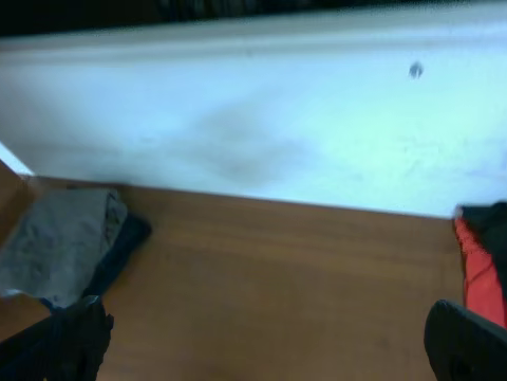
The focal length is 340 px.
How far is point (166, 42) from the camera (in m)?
0.550
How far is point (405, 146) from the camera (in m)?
0.574
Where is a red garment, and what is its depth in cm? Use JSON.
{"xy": [484, 297], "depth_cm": 56.4}
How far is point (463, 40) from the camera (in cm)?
42.1
